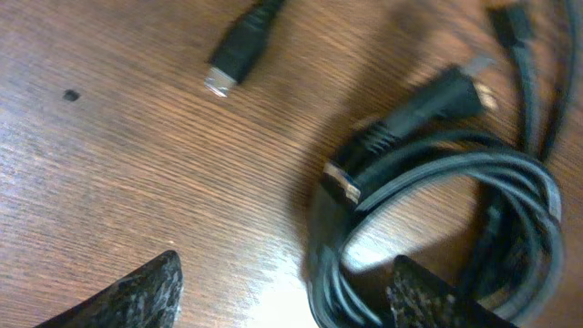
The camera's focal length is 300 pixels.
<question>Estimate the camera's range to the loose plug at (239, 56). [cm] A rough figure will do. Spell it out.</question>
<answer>twelve centimetres</answer>
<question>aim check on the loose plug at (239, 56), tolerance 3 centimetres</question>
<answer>no</answer>
